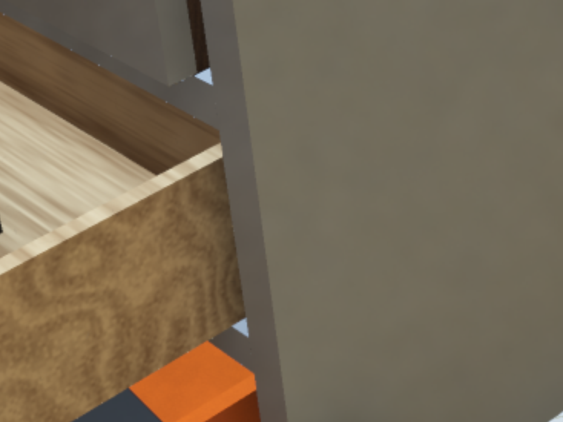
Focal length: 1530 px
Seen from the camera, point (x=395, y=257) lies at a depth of 57.8 centimetres.
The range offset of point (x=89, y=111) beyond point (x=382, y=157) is 13.6 centimetres.
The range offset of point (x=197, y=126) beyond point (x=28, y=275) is 11.6 centimetres.
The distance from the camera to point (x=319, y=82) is 51.5 centimetres.
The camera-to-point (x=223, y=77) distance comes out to 50.0 centimetres.
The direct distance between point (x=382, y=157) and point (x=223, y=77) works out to 7.9 centimetres.
